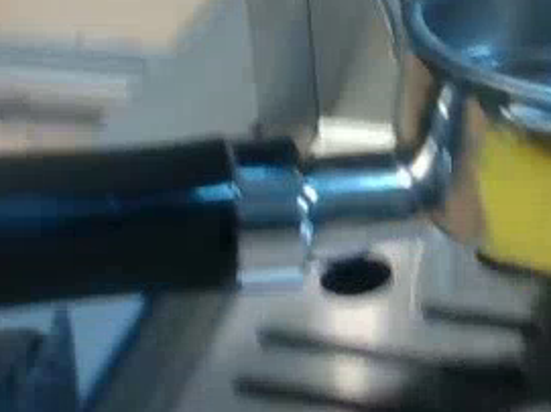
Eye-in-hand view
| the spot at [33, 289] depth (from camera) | 233 mm |
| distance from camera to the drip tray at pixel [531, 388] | 278 mm |
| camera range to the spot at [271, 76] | 367 mm |
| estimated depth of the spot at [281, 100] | 370 mm |
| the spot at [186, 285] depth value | 241 mm |
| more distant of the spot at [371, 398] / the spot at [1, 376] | the spot at [371, 398] |
